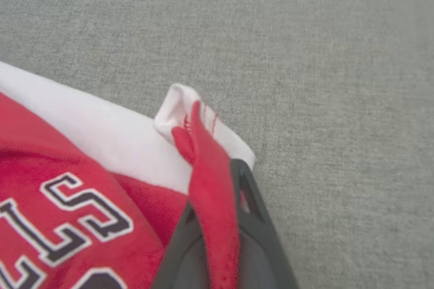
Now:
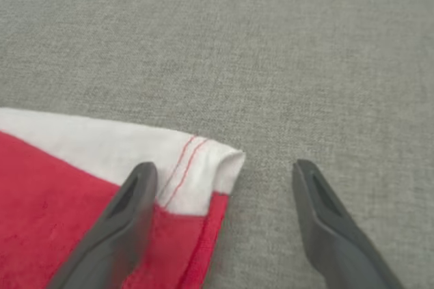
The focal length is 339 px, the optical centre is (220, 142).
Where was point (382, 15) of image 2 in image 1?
[239, 58]
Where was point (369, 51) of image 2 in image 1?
[219, 103]
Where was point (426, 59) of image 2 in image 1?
[271, 112]
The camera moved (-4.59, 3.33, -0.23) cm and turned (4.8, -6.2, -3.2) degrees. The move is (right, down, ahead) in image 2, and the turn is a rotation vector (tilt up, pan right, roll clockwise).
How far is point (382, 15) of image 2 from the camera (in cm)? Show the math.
Same point in image 1: (239, 58)
Lens distortion: small
With the camera's turn undone = (239, 58) rotated by (-4.8, 6.2, 3.2) degrees = (279, 89)
Parallax in x = 279 - 382 = -103 px
Pixels from centre = 279 - 220 = 59 px
Depth = (focal length * move right - pixels from centre * move ahead) / parallax = (339 * (-4.59) - 59 * (-0.23)) / (-103) = (-1556.01 - (-13.57)) / (-103) = -1542.44 / (-103) = 15.0 cm
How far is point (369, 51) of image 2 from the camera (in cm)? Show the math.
Same point in image 1: (219, 103)
Lens distortion: small
With the camera's turn undone = (219, 103) rotated by (-4.8, 6.2, 3.2) degrees = (257, 132)
Parallax in x = 257 - 369 = -112 px
Pixels from centre = 257 - 220 = 37 px
Depth = (focal length * move right - pixels from centre * move ahead) / parallax = (339 * (-4.59) - 37 * (-0.23)) / (-112) = (-1556.01 - (-8.51)) / (-112) = -1547.5 / (-112) = 13.8 cm
